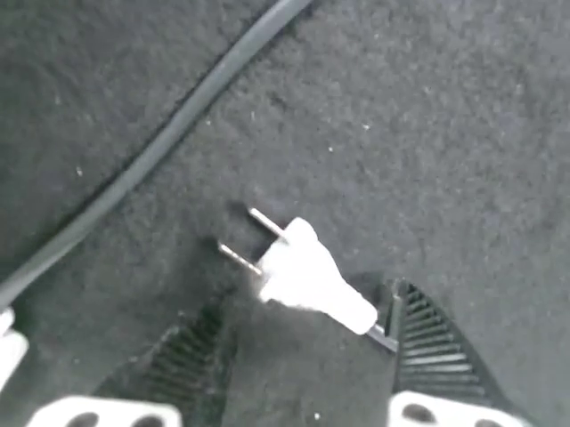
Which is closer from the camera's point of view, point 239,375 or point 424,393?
point 424,393

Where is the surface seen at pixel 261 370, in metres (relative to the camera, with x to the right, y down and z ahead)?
(-0.006, 0.056, 0.141)

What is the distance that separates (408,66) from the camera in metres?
0.100

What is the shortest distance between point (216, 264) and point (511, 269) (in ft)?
0.330

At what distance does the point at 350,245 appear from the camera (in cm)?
12.2

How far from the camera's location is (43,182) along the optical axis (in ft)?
0.319

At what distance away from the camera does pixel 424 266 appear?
0.131 metres

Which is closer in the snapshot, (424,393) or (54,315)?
(424,393)

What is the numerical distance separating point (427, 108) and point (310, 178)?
0.117 feet

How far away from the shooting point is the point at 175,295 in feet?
0.393

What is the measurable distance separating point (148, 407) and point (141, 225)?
1.90 inches

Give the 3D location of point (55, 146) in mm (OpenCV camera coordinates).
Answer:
(-52, -14, 94)

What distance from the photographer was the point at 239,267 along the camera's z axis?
0.390ft

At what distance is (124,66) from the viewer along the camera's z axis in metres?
0.089

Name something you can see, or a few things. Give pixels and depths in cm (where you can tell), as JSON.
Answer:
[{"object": "cable", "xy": [179, 133]}, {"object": "white two-prong plug", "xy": [303, 271], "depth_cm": 11.8}]

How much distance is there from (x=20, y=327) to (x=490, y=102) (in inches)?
5.65

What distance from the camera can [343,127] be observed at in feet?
0.342

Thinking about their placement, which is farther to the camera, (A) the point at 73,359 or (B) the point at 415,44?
(A) the point at 73,359
